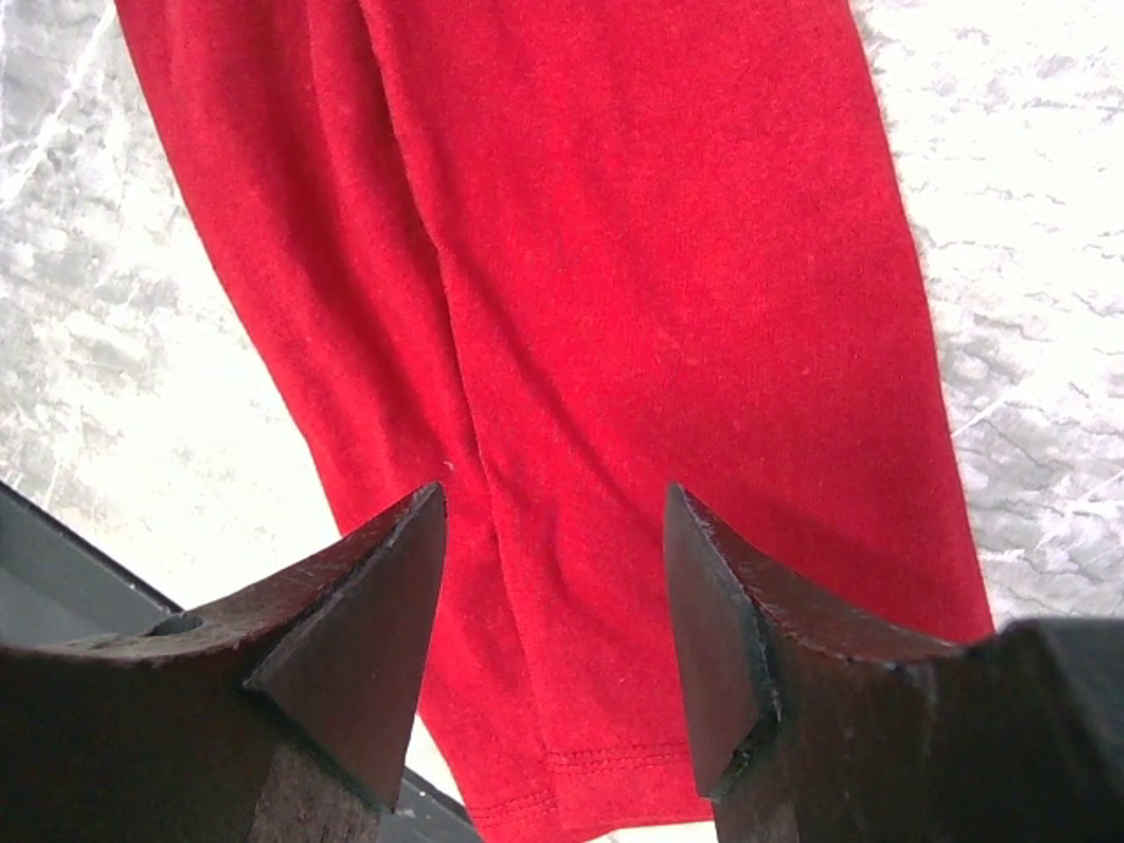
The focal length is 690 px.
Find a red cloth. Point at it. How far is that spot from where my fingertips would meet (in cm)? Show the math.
Where the fingertips would meet: at (551, 503), depth ≈ 14.9 cm
Red cloth: at (559, 259), depth ≈ 20.3 cm
Ahead = object depth - fingertip depth = 20.3 - 14.9 = 5.4 cm
Right of the fingertips ≈ 0.0 cm
Down from the fingertips ≈ -6.5 cm
Straight-line distance = √(ahead² + right² + down²) = √(5.4² + 0.0² + (-6.5)²) = 8.5 cm
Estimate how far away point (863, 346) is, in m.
0.190
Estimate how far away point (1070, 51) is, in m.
0.168
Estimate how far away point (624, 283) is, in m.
0.200
